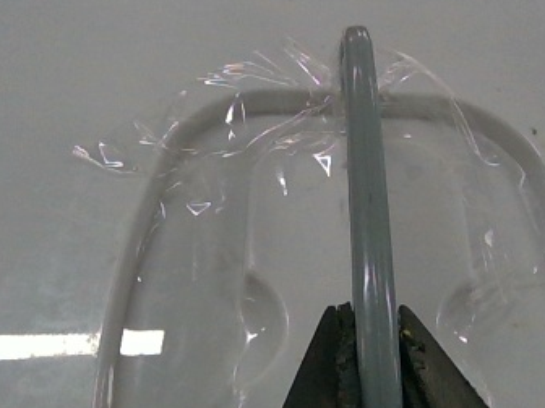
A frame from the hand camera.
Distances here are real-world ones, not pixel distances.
[request] Between the spot at pixel (151, 321) and the spot at pixel (480, 323), what's the distance? No need to be exact. Answer in a sentence.
[reply] The real-world distance between the spot at pixel (151, 321) and the spot at pixel (480, 323) is approximately 6 cm.
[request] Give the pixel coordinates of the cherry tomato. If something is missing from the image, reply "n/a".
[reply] n/a
[request] Can the camera see the thin grey handle right now?
[reply] yes
